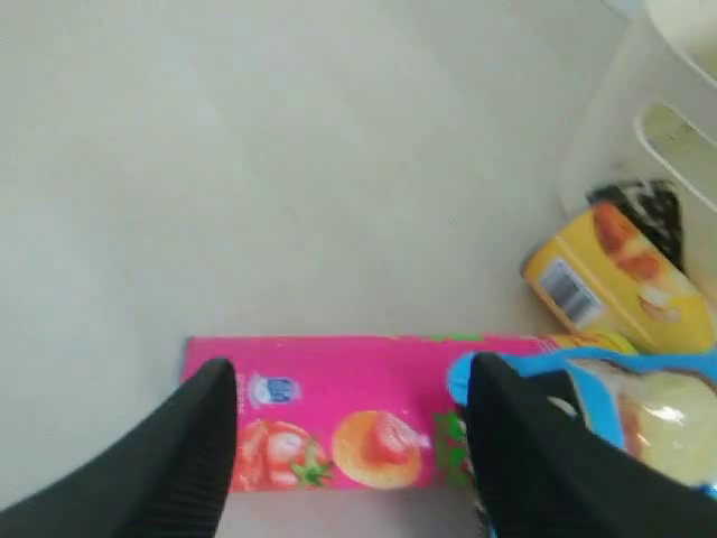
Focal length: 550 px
Q: How far is the pink chip tube at pixel (359, 409) from where the picture was taken? Answer in centimeters. Number only.
A: 23.2
Q: Distance of the surface at (521, 429) relative to the surface at (644, 390)? Answer in centimeters. Number only.
A: 14.3
Q: I need to know which of the surface at (225, 439) and the surface at (37, 26) is farther from the camera.
A: surface at (37, 26)
